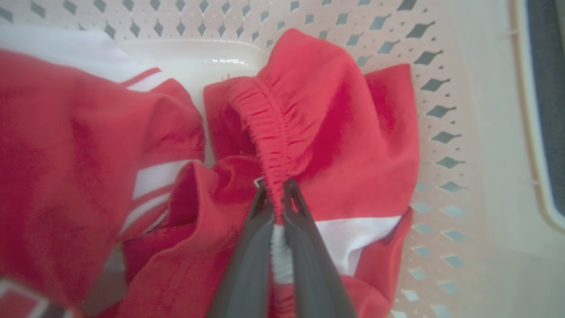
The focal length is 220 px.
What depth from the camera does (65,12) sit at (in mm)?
104

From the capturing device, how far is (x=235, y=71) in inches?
6.51

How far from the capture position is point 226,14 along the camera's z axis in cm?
13.0

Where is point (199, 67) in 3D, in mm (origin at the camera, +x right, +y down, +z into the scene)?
(-66, -78, 166)

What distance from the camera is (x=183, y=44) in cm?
15.4

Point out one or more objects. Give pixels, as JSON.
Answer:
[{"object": "panelled garment", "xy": [335, 133]}]

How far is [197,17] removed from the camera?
0.136 metres

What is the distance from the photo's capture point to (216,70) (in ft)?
0.554

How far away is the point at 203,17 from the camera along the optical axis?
0.135m

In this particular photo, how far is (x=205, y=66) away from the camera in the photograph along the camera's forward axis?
0.546ft
